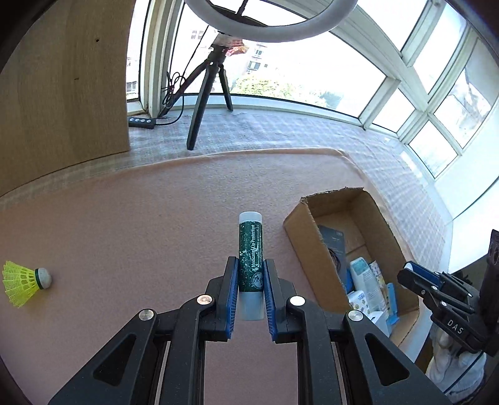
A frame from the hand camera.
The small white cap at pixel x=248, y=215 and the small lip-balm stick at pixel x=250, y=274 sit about 39 millimetres from each other.
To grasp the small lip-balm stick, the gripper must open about 14 millimetres.
